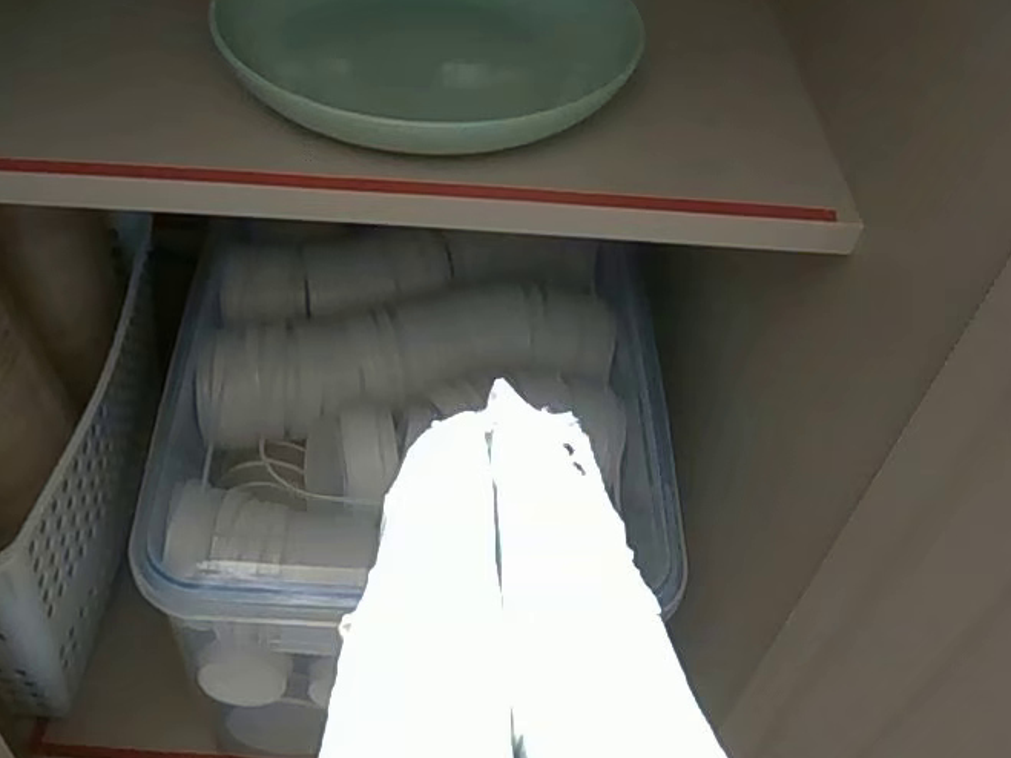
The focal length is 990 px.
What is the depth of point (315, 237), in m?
0.72
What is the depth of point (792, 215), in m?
0.41
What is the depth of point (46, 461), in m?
0.61
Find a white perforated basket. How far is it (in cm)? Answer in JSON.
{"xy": [26, 597], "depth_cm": 59.8}
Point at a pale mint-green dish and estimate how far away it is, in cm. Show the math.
Pixel: (436, 45)
Endpoints: (217, 45), (642, 45)
Size in the image = 642 - 217 = 425 px
Physical size ≈ 19.5 cm
Distance = focal length · physical size / size in the image = 990 · 19.5 / 425 = 45.4 cm
